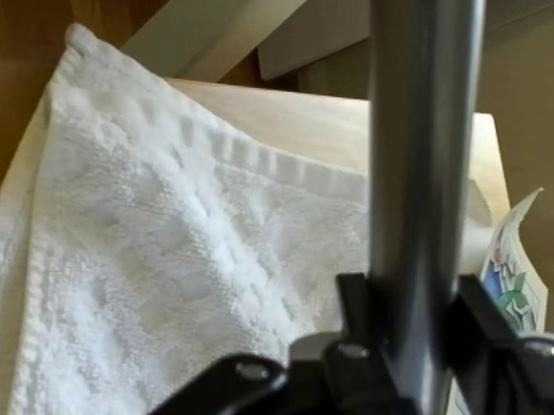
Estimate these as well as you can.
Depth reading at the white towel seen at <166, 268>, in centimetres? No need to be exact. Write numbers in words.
Twenty-three centimetres

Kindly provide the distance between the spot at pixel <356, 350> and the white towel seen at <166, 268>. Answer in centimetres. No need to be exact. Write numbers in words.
Twelve centimetres

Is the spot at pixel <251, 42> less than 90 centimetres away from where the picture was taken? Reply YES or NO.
YES

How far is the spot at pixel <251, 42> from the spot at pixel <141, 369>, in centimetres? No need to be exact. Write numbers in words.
Twenty-one centimetres

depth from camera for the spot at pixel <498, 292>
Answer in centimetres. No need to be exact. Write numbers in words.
Thirty-nine centimetres

